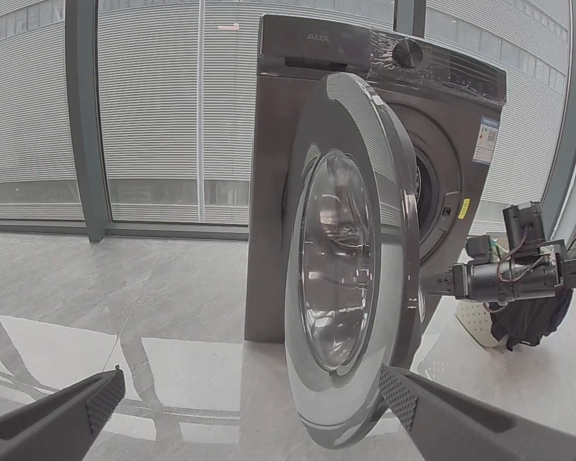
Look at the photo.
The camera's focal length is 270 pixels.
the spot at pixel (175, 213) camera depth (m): 1.356
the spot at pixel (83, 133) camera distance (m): 0.985
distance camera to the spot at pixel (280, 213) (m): 0.605
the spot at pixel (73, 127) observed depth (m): 0.955
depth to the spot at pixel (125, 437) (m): 0.455
